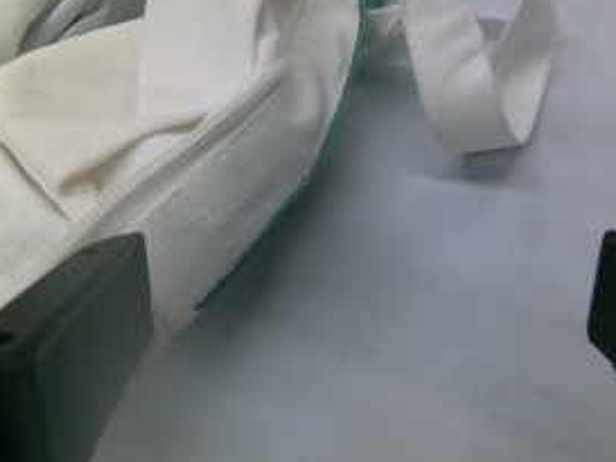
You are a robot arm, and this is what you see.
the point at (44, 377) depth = 62 millimetres
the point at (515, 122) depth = 174 millimetres
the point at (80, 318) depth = 70 millimetres
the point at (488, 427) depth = 138 millimetres
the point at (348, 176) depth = 190 millimetres
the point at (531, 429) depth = 135 millimetres
